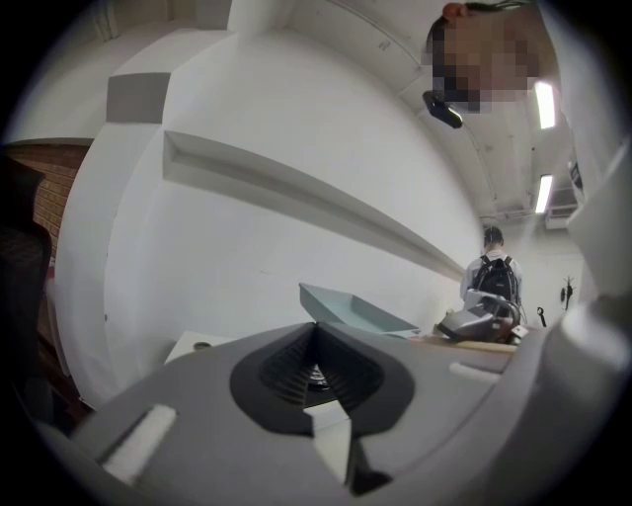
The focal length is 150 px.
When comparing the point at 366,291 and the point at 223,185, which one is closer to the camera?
the point at 223,185

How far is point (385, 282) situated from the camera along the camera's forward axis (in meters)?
0.964

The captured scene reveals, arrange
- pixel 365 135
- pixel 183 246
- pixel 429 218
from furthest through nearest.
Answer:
pixel 429 218 → pixel 365 135 → pixel 183 246

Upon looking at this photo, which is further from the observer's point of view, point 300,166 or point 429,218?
point 429,218

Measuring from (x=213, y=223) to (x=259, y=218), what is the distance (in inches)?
7.79

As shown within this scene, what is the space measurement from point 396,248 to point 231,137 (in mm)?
1138

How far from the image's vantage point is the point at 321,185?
62.0 centimetres

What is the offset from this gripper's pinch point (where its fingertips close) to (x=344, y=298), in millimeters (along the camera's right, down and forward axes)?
(57, 62, 245)

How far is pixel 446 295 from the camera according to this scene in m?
1.496

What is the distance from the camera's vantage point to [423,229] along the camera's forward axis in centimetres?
90.6

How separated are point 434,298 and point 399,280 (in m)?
0.748

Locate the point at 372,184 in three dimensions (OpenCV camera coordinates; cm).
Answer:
(28.1, -34.9, 70.1)

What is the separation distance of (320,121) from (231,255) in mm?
749

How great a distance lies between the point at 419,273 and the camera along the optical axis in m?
1.156

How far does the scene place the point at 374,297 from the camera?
924 mm

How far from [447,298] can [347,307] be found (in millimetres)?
2038

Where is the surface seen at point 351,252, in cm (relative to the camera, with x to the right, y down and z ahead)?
(19.0, 0.2, 83.8)

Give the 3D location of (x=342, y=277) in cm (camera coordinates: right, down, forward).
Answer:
(13.5, 13.9, 81.2)

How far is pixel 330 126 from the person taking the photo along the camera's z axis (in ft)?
1.972

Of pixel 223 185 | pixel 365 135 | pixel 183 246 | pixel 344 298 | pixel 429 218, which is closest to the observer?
pixel 344 298

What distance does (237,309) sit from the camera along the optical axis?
23.15 inches

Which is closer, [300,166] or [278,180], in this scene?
[300,166]

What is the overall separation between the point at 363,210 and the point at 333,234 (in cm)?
21.2

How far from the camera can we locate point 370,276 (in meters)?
0.903

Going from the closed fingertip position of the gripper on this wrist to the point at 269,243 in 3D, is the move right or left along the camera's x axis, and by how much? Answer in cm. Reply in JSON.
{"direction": "left", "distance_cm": 22.7}

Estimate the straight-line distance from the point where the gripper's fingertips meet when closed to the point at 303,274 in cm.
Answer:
61.7

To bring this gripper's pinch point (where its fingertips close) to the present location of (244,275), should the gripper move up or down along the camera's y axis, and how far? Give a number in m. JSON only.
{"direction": "down", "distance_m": 0.047}
